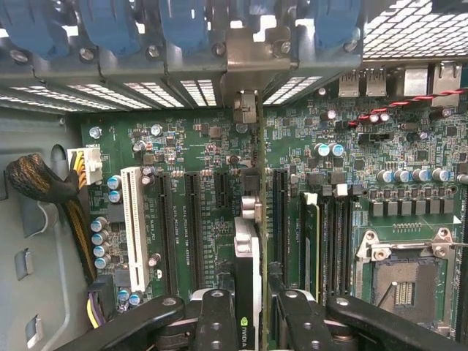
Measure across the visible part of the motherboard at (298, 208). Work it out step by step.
Actual size ≈ 27.5 cm
Edge pixels: (89, 192), (463, 221)
Size in pixels = √((463 − 89)² + (221 − 192)²) = 375 px
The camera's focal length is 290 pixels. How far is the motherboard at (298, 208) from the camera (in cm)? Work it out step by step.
Distance from the camera = focal length × actual size / size in pixels = 290 × 27.5 / 375 = 21.3 cm
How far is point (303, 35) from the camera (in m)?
0.088
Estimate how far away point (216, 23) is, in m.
0.085
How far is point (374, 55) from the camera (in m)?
0.156
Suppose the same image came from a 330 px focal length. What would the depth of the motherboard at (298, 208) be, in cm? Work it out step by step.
Distance from the camera = focal length × actual size / size in pixels = 330 × 27.5 / 375 = 24.2 cm
